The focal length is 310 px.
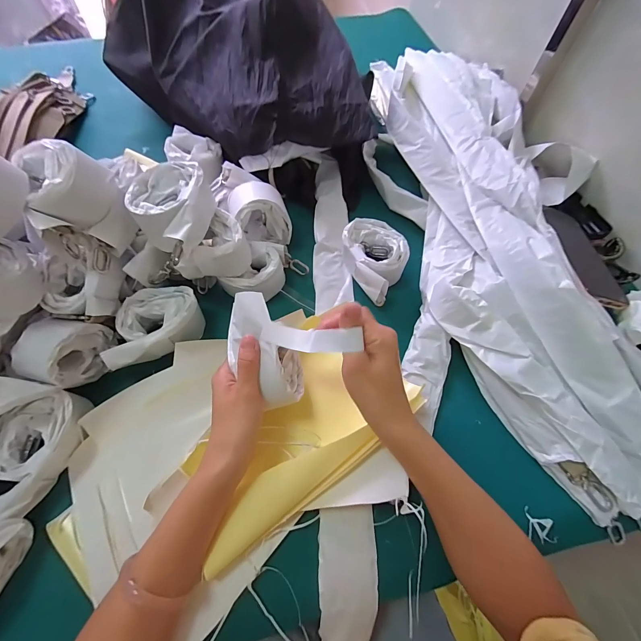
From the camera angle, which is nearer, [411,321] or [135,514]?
[135,514]

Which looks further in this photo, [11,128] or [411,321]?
[11,128]

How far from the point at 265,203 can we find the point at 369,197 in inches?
8.18

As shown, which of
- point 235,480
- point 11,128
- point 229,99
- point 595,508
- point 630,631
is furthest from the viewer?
point 630,631

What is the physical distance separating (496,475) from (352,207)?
42.7cm

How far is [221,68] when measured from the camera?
49.2 centimetres

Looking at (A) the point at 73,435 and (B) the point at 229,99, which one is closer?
(A) the point at 73,435

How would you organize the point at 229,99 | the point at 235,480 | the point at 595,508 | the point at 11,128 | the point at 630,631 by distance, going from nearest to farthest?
the point at 235,480, the point at 595,508, the point at 229,99, the point at 11,128, the point at 630,631

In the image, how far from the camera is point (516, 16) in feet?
1.99

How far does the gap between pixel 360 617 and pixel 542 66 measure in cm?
80.2

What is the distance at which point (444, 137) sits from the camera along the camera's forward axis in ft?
1.84

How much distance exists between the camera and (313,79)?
472 mm

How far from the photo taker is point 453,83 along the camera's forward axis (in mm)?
597

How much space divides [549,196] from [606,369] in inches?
11.61

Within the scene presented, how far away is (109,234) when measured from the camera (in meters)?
0.34

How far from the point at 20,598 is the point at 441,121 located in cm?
86.2

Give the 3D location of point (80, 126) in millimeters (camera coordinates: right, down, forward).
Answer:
(-486, -393, 628)

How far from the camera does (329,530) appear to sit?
308 mm

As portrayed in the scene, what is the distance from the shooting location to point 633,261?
46.4 centimetres

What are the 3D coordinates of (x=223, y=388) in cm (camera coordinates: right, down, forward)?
(-9.0, 6.4, 29.0)

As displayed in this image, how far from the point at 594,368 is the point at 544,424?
0.09m

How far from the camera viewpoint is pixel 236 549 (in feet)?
0.94

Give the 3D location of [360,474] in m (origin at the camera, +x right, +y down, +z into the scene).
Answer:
(0.041, 0.158, 0.318)
